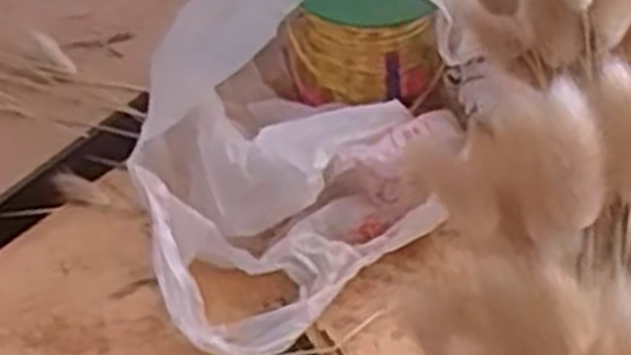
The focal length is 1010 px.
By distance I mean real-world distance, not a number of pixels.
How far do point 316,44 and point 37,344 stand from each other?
24.1cm

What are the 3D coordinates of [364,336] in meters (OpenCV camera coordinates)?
(0.026, 0.085, 0.547)

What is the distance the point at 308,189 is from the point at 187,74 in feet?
0.30

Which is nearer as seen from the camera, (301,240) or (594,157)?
(594,157)

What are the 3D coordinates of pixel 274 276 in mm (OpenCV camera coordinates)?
(-23, 54, 559)

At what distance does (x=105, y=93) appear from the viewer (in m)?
0.65

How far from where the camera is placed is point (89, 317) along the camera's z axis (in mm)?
553

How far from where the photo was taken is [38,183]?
1.988 ft

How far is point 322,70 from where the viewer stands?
637 millimetres

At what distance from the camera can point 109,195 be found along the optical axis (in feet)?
2.04

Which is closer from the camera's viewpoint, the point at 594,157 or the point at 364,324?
the point at 594,157

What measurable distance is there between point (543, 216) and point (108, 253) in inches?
13.62

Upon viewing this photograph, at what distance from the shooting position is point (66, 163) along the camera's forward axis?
618mm

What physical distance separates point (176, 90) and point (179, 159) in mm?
57

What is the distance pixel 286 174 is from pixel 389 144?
2.52 inches

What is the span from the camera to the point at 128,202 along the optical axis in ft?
2.03

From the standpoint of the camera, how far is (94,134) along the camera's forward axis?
0.63m

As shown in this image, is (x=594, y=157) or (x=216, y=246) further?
(x=216, y=246)

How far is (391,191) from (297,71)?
0.13m

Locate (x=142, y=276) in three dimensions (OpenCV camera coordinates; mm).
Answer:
(-99, 56, 575)

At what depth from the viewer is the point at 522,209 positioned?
0.993ft
